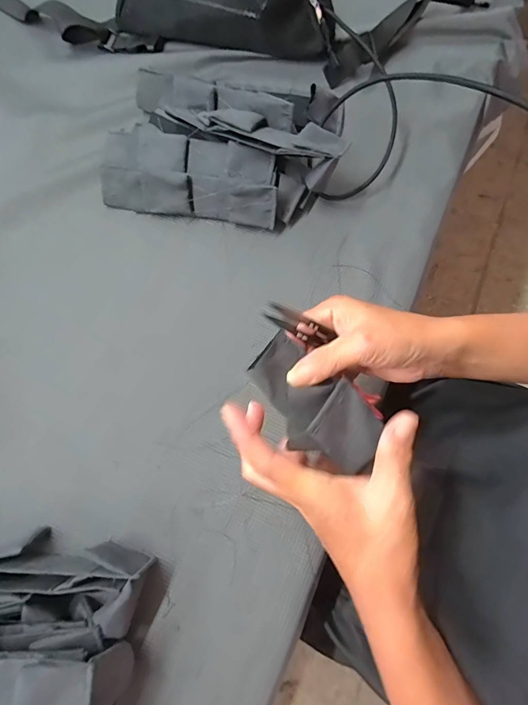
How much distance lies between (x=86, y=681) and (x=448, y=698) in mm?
234

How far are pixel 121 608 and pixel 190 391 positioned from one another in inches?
7.18

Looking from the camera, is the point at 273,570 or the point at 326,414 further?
the point at 273,570

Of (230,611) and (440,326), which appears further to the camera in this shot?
(230,611)

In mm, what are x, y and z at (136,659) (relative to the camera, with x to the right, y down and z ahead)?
(-106, 255, 342)

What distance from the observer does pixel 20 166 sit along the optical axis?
1.514ft

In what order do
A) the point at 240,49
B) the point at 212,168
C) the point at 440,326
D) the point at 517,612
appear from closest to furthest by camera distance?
the point at 517,612
the point at 440,326
the point at 212,168
the point at 240,49

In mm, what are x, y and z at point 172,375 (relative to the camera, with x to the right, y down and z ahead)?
(-94, 21, 404)

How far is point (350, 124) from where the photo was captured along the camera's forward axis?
447mm

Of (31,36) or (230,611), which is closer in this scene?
(230,611)

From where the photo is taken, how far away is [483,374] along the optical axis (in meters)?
0.282

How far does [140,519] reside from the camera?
1.205ft

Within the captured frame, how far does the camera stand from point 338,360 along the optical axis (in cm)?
25.0

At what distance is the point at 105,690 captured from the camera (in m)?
0.298

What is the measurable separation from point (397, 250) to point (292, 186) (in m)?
0.138

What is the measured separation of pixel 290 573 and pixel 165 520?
123mm

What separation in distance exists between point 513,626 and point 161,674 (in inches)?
11.32

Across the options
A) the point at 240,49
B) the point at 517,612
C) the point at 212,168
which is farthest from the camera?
the point at 240,49

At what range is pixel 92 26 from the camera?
0.499m

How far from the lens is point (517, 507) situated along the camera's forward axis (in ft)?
0.763

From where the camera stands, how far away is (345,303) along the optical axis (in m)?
0.268

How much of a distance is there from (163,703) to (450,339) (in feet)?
1.235

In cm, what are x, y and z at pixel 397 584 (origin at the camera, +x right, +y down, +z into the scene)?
(7.3, 12.5, 21.2)
